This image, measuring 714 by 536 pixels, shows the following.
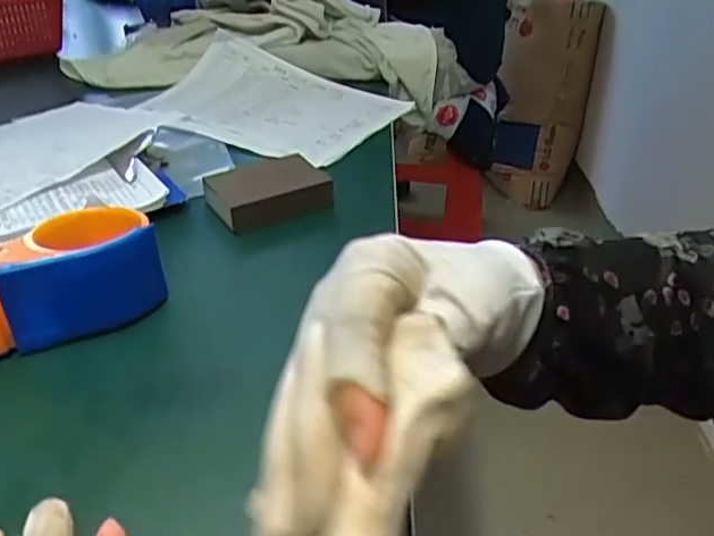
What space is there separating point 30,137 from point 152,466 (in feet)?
1.573

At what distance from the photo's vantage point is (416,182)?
2197 mm

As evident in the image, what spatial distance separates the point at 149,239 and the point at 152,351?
77 mm

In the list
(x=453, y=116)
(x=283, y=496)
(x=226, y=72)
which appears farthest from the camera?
(x=453, y=116)

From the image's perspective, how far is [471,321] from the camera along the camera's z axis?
0.691ft

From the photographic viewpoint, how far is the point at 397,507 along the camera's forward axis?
0.157m

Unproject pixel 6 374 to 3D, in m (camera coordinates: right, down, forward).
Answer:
(-0.216, 0.065, 0.394)

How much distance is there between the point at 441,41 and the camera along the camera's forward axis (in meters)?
0.872

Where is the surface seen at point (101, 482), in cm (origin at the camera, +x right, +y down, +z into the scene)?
(-13.2, 11.1, 33.3)

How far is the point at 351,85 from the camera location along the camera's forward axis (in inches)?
33.10

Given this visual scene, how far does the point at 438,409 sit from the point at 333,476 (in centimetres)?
3.4

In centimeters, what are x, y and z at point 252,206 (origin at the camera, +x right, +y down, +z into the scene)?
(-8.6, -5.1, 52.9)

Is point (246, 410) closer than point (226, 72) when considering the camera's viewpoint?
Yes

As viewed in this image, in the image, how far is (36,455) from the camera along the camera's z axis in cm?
34.0

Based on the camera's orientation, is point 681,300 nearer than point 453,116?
Yes

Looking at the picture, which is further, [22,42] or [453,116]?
[453,116]

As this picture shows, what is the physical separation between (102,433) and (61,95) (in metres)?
0.817

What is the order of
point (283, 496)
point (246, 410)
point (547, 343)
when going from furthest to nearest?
point (246, 410)
point (547, 343)
point (283, 496)

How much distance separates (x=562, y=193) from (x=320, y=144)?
2.070 metres

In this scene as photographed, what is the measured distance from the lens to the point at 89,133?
0.681 meters

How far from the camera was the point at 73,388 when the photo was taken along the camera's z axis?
1.249 ft

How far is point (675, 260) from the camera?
309 mm

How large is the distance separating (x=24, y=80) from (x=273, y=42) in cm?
42.3
